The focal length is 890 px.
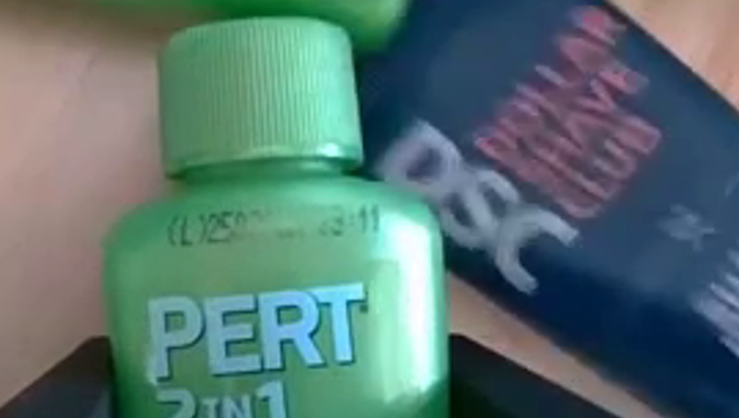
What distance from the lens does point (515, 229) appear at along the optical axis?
0.371 feet

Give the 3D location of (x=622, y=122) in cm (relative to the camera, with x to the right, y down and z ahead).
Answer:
(3.0, -1.1, 11.7)

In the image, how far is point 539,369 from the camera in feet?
0.41

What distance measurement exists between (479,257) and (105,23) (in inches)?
2.24

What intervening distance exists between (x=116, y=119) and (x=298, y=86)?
32 mm

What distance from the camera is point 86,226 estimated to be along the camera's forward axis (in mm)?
112

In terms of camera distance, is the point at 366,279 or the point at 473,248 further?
the point at 473,248

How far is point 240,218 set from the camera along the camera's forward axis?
0.09 m

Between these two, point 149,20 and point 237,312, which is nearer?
point 237,312

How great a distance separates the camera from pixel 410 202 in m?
0.10

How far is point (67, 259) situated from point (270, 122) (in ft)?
0.12

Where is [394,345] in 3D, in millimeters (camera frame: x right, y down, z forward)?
(2, 13, 90)

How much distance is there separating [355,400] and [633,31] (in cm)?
6.3

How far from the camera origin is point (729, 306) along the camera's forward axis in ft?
0.36

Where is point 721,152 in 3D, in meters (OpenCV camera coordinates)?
(0.042, -0.007, 0.117)

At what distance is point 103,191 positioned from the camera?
11.3 cm

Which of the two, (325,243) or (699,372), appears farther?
(699,372)

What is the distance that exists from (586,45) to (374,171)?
0.03 metres

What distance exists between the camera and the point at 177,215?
89mm

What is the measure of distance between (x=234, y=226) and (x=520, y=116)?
45 millimetres

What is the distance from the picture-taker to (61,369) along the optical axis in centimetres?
8.8
